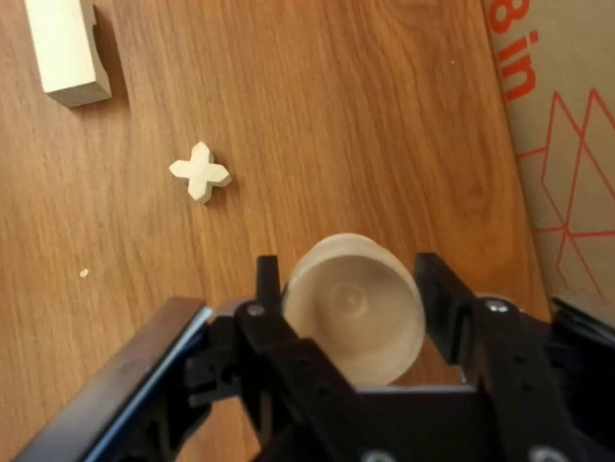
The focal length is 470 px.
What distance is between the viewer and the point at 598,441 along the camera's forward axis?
0.114 m

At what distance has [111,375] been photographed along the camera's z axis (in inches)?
3.69

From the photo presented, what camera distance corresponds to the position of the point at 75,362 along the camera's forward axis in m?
0.264

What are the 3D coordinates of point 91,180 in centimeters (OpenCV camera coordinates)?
(-12.7, -3.0, 26.9)

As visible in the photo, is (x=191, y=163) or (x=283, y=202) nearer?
(x=191, y=163)

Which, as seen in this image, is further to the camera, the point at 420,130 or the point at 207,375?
the point at 420,130

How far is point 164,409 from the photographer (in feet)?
0.309

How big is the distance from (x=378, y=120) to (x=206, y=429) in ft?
0.678

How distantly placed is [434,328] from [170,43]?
22.2 cm

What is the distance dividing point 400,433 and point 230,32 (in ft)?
0.839

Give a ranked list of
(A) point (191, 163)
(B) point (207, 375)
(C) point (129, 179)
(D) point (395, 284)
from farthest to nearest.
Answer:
(C) point (129, 179)
(A) point (191, 163)
(D) point (395, 284)
(B) point (207, 375)

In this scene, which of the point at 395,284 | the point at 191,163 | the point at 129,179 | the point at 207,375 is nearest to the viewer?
the point at 207,375

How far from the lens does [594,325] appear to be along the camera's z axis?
0.119 meters

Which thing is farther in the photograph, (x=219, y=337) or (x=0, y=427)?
(x=0, y=427)

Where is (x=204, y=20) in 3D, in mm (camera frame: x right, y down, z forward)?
(-62, -125, 276)

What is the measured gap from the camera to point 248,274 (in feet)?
0.897

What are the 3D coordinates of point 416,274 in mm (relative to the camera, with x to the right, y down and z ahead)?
(39, 16, 173)

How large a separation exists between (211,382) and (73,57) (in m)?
0.208

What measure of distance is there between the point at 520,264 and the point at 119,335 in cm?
23.8

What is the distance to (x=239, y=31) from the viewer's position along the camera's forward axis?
0.277m

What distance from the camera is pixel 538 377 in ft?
0.306

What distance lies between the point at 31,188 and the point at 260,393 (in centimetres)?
22.9

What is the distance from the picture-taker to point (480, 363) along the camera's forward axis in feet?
0.342
